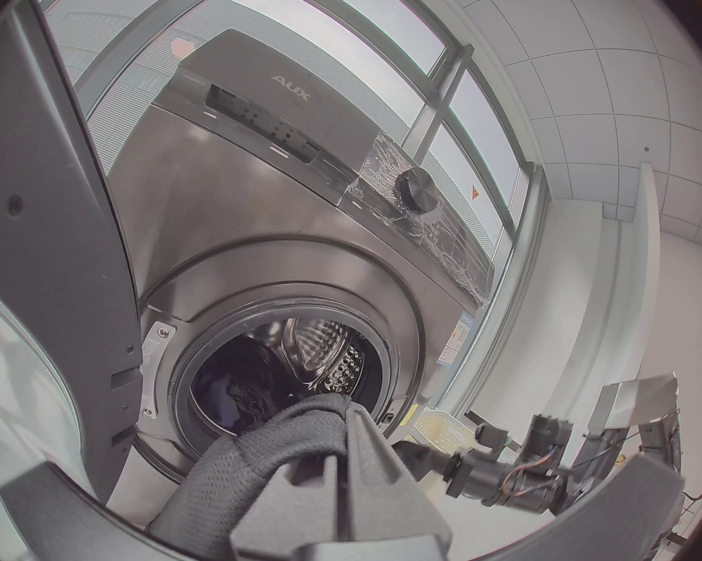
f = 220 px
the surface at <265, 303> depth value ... 20.9 centimetres
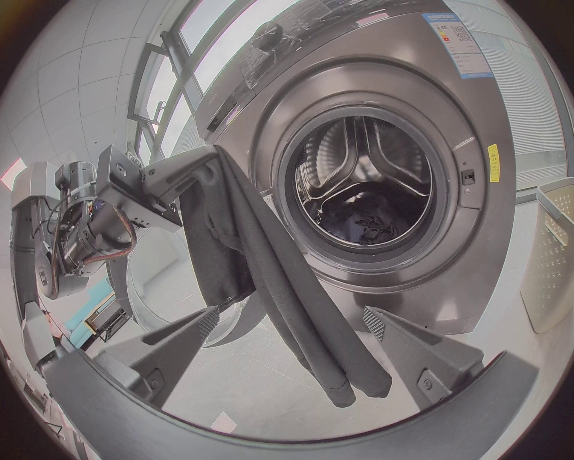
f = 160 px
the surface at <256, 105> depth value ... 24.0 centimetres
